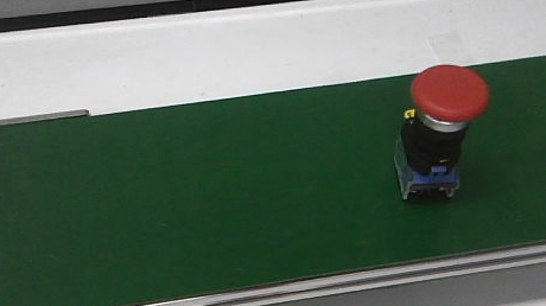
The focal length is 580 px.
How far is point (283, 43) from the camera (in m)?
0.535
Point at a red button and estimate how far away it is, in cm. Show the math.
Location: (449, 93)
Opposite edges: (412, 93), (488, 93)
Span in the image = 488 − 412 = 76 px
True span ≈ 3.6 cm
Depth = focal length × true span ÷ span in the image = 580 × 3.6 ÷ 76 = 27.5 cm
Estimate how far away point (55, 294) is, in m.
0.312
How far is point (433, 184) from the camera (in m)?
0.327
